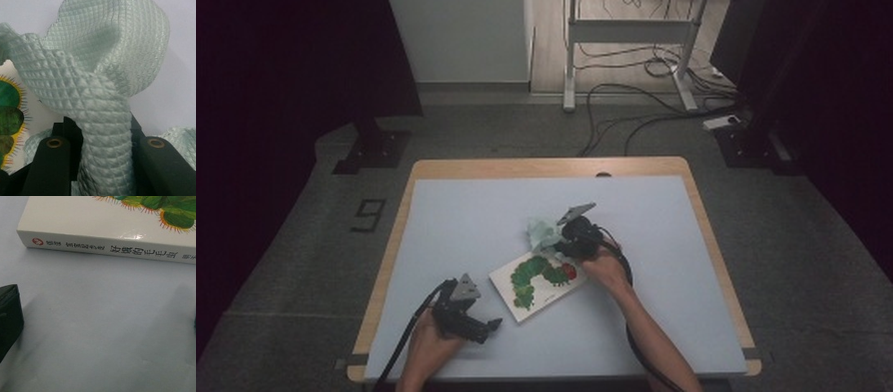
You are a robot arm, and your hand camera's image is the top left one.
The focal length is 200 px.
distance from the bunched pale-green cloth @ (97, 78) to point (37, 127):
5.4 cm
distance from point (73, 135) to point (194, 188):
4.4 cm
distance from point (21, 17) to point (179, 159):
15.6 cm
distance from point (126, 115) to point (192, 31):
13.1 cm
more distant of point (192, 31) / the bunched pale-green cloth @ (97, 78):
point (192, 31)
